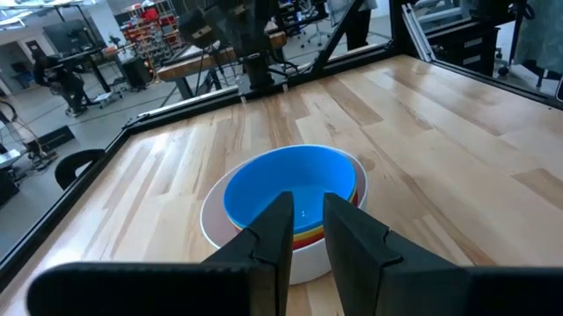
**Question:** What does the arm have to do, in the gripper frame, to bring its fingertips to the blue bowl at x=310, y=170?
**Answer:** 1.8 centimeters right, 6.2 centimeters down and 19.8 centimeters forward

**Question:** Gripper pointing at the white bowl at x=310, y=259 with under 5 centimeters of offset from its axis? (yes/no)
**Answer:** no

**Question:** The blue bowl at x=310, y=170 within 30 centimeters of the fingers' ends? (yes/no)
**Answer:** yes

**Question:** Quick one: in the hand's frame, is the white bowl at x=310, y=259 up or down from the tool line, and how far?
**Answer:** 9.2 centimeters down

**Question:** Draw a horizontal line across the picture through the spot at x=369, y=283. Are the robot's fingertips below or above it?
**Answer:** above

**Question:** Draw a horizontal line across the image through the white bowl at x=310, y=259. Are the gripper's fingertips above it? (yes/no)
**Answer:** yes

